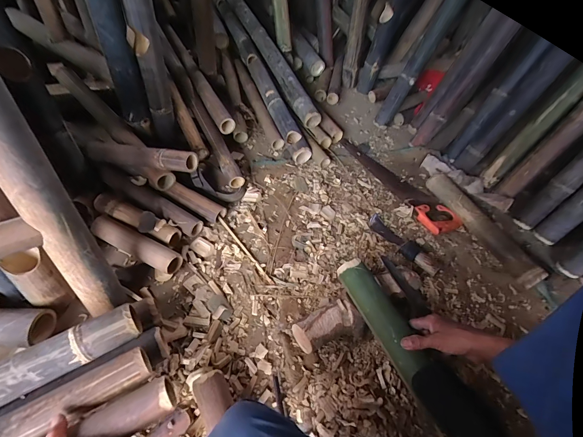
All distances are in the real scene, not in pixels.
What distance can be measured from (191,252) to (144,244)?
11.1 cm

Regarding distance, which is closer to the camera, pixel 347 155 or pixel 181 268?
pixel 181 268

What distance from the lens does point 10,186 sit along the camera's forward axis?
449 millimetres

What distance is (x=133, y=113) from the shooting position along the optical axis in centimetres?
87.7

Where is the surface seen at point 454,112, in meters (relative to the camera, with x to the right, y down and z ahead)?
(0.576, -0.375, 1.037)

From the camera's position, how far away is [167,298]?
681 millimetres

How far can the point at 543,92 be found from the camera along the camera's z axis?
837 millimetres

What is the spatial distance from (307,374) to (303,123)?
2.679ft

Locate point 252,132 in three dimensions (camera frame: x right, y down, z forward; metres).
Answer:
(-0.147, -0.325, 1.099)

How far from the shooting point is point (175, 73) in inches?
43.27

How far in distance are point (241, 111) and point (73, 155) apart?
55.7 centimetres

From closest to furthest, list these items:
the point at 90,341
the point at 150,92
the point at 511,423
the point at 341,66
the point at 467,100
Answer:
the point at 90,341 < the point at 511,423 < the point at 150,92 < the point at 467,100 < the point at 341,66

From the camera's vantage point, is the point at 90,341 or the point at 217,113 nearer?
the point at 90,341

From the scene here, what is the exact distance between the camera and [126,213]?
0.752 m

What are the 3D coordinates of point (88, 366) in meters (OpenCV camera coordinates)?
(-0.344, 0.251, 0.495)

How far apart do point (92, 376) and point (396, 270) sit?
2.060ft

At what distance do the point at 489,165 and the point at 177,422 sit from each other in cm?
114.3

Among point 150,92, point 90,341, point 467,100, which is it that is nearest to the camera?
point 90,341

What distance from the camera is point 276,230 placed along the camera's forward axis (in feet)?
2.700

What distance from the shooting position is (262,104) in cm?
112.9

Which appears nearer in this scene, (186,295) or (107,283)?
(107,283)

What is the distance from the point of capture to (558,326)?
324 mm

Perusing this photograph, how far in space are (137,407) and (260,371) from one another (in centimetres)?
23.9
